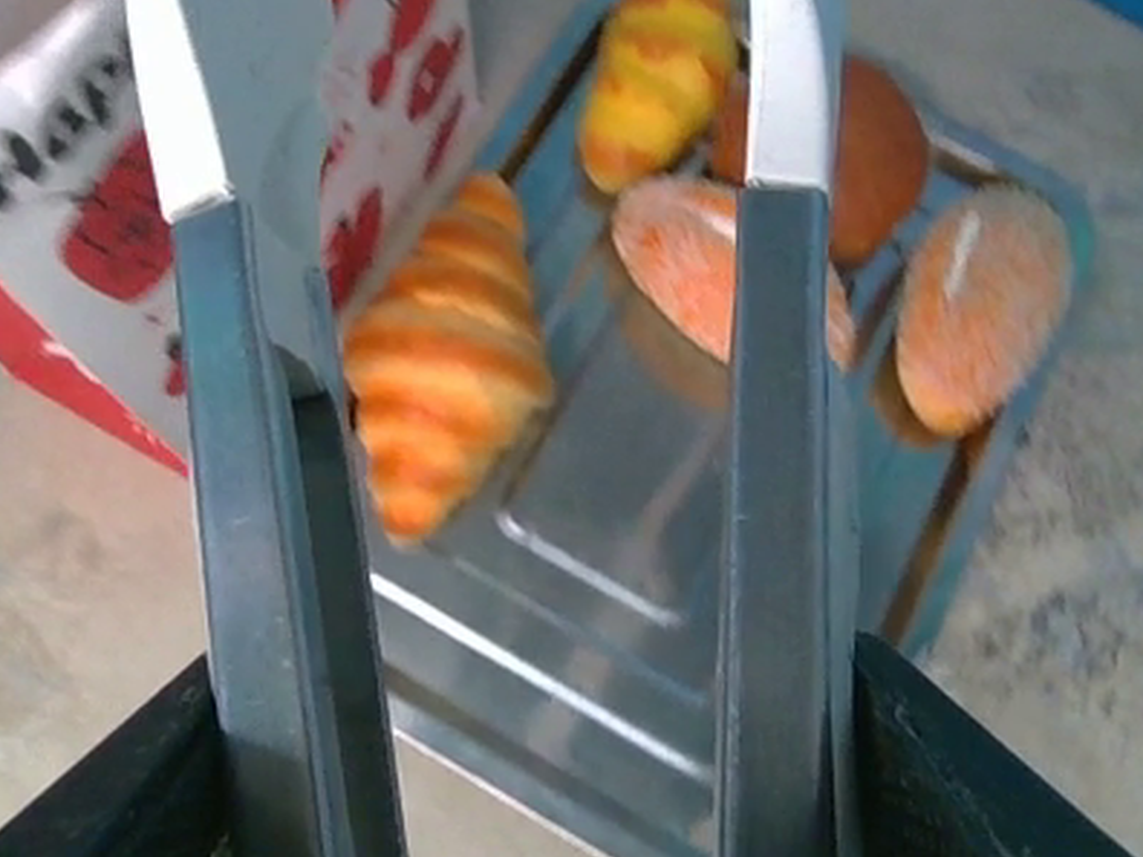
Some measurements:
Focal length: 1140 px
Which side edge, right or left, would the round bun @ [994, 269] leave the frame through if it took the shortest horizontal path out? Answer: right
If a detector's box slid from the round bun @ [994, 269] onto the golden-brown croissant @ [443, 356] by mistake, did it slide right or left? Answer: left
